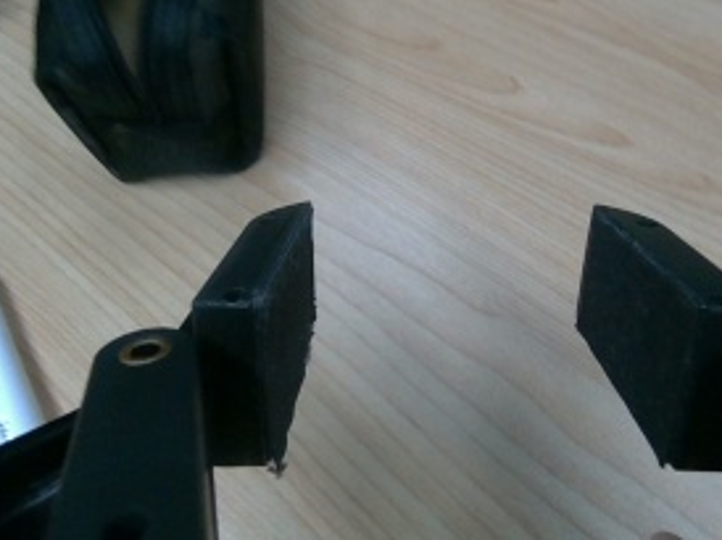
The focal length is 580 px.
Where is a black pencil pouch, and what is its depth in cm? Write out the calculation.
Pixel: (148, 43)
Endpoints: (38, 44), (262, 44)
Apparent size = 262 - 38 = 224 px
Actual size ≈ 6.7 cm
Depth = focal length · actual size / apparent size = 580 · 6.7 / 224 = 17.3 cm
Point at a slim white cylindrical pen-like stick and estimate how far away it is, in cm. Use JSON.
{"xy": [9, 404], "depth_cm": 16.0}
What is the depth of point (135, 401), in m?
0.060
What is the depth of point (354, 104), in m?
0.239
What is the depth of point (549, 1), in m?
0.276
